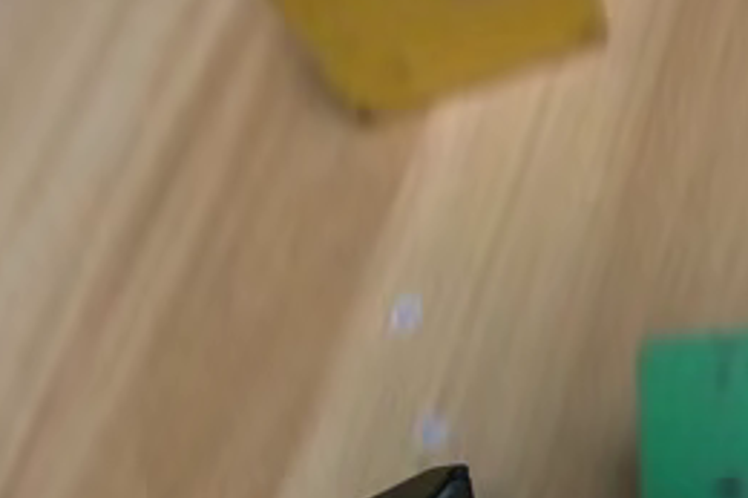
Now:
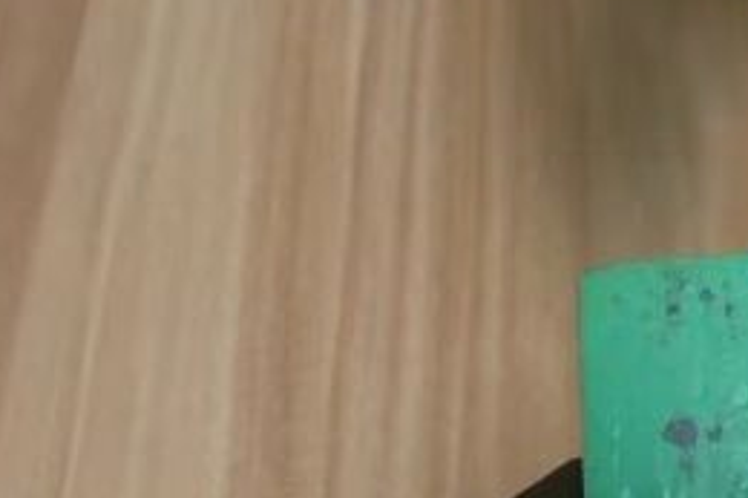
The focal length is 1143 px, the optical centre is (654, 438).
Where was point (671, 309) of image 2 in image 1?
moved
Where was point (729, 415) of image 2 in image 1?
moved
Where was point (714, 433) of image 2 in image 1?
moved
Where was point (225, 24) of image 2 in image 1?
out of view
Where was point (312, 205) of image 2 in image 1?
out of view
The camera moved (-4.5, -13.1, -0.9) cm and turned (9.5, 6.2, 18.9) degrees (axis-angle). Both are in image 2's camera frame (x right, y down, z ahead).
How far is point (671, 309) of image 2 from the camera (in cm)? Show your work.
In image 1: it moved, so can't triangulate
Depth by eye ≈ 10.9 cm
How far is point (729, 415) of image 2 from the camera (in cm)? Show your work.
In image 1: it moved, so can't triangulate
Depth by eye ≈ 10.6 cm
